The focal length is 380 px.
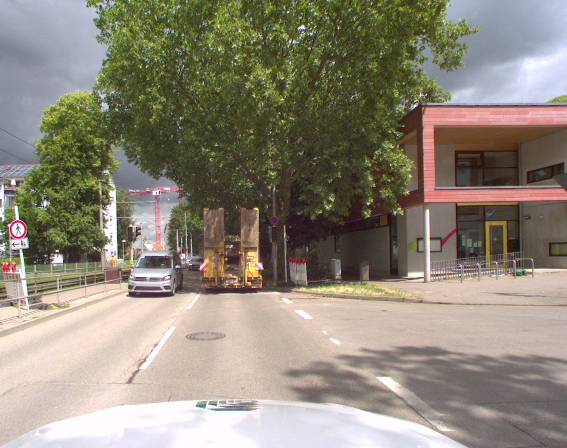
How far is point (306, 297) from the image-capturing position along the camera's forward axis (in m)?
13.4

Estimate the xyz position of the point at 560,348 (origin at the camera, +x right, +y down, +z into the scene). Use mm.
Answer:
(4118, 1899, 6417)

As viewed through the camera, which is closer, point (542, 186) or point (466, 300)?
point (466, 300)

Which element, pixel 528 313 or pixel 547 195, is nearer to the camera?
pixel 528 313

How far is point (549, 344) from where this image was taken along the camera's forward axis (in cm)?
665

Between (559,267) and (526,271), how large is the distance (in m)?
2.60

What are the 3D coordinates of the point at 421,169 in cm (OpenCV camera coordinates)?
(598, -234, 1869)

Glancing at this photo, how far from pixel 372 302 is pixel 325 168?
5645 mm

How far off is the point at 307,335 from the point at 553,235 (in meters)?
19.4

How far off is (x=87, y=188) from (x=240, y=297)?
30.8 meters

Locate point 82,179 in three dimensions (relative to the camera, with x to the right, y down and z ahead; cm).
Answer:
(-2168, -481, 3826)

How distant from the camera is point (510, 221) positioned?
24352 mm

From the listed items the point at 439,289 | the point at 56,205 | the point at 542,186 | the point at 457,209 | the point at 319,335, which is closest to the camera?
the point at 319,335

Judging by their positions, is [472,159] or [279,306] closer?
[279,306]

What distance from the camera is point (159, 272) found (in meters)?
14.2

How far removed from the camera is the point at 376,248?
83.1ft

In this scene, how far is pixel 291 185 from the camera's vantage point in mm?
23968

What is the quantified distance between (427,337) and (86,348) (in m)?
5.86

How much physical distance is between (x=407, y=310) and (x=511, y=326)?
2.57 meters

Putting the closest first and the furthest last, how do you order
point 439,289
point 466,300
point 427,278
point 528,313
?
point 528,313 → point 466,300 → point 439,289 → point 427,278

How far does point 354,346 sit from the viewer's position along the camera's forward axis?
6.38 m

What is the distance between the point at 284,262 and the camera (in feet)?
69.7

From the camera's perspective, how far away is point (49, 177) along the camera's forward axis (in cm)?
3498
